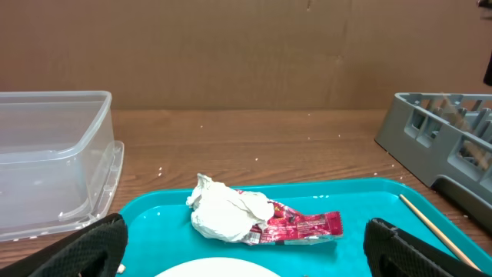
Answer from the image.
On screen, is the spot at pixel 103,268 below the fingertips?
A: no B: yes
B
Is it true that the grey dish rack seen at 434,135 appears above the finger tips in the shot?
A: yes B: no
A
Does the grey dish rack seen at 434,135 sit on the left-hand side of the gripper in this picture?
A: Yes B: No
B
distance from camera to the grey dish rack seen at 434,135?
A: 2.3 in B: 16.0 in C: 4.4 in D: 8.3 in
B
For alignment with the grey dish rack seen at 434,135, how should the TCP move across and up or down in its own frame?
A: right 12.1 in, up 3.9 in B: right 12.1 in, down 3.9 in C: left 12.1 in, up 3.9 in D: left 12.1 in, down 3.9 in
B
